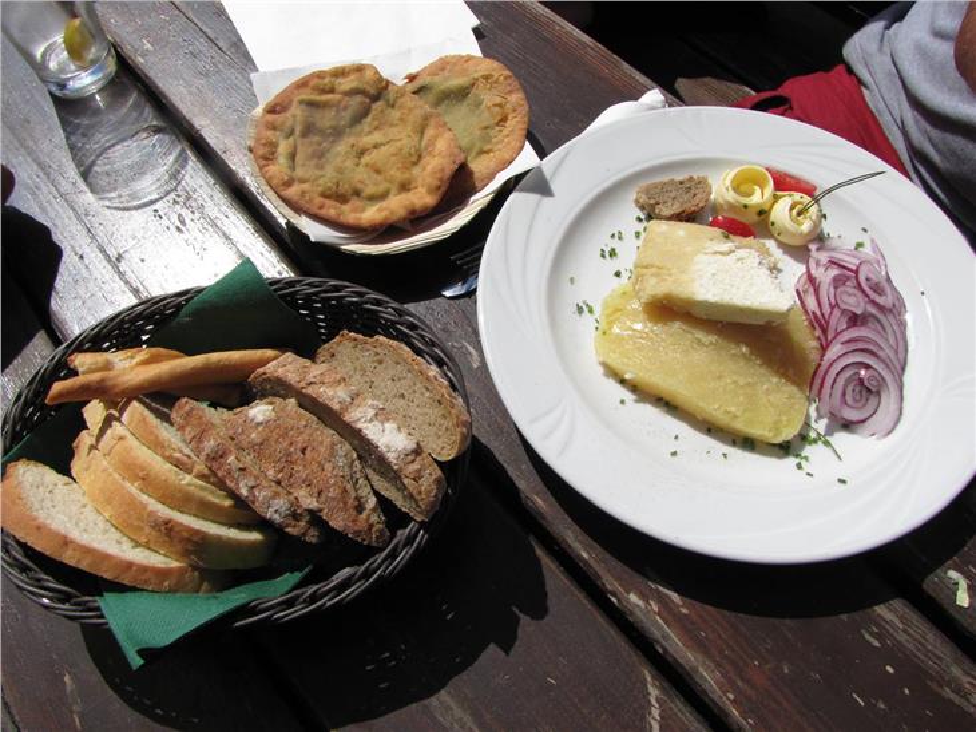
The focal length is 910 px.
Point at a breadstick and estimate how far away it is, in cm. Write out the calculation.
Location: (163, 375)
Endpoints: (48, 394), (281, 353)
Apparent span = sqrt((281 - 48)**2 + (394 - 353)**2) = 237 px
True span ~ 11.5 cm
Distance = focal length * true span / apparent span = 910 * 11.5 / 237 = 44.2 cm
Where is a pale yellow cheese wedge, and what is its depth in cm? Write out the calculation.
Location: (711, 366)
Endpoints: (599, 328), (805, 392)
Apparent span = sqrt((805 - 599)**2 + (392 - 328)**2) = 216 px
True span ~ 12.6 cm
Distance = focal length * true span / apparent span = 910 * 12.6 / 216 = 53.1 cm
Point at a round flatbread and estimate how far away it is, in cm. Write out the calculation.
Location: (353, 147)
Endpoints: (257, 126), (455, 169)
Apparent span = sqrt((455 - 257)**2 + (169 - 126)**2) = 203 px
True span ~ 13.1 cm
Distance = focal length * true span / apparent span = 910 * 13.1 / 203 = 58.7 cm
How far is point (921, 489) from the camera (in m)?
0.480
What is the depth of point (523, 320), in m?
0.527
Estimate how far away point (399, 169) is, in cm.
58.3
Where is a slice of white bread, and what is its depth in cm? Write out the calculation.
Location: (165, 518)
Endpoints: (71, 470), (264, 564)
Apparent span = sqrt((264 - 71)**2 + (564 - 470)**2) = 215 px
True span ~ 10.0 cm
Distance = focal length * true span / apparent span = 910 * 10.0 / 215 = 42.3 cm
